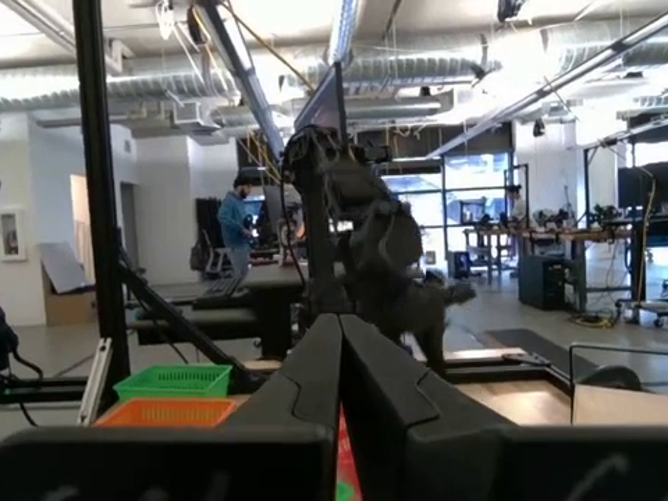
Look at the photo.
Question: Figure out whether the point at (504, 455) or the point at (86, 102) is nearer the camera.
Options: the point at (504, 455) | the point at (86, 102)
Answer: the point at (504, 455)

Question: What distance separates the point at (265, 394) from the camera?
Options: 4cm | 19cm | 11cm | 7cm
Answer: 7cm

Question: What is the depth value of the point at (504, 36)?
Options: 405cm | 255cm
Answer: 405cm

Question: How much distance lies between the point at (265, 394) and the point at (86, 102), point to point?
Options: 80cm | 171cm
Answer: 80cm

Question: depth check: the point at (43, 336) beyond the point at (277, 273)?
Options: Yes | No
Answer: Yes

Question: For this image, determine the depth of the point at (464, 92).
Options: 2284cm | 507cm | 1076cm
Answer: 507cm

